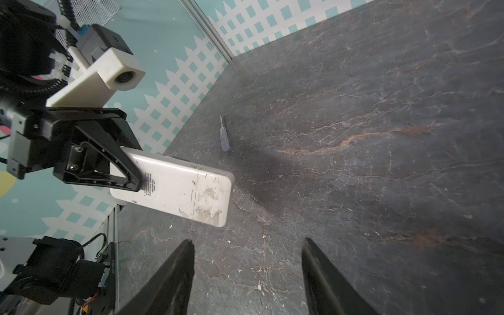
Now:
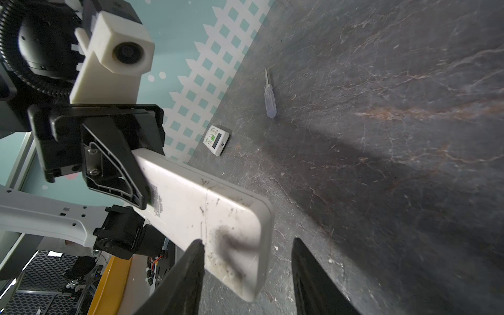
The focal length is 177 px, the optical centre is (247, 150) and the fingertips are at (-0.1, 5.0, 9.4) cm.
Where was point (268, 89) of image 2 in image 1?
[222, 131]
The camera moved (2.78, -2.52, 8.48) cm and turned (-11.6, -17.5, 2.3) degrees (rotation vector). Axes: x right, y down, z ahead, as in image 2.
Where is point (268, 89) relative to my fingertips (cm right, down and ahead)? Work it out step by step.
Same point in image 1: (222, 131)
Lens distortion: small
With the camera's turn undone = (222, 131) rotated by (11.6, 17.5, -2.3) degrees = (275, 93)
Shift in x = 275 − 268 = 7 px, too small to triangulate
Depth ≈ 30.8 cm
Right of the camera ≈ 3.6 cm
Down from the camera ≈ -9.8 cm
Offset = (right, down, depth) − fingertips = (3.6, -9.8, 30.8) − (-0.1, 5.0, 9.4) = (3.7, -14.8, 21.4) cm
If I closed now, would that point be between the fingertips? no
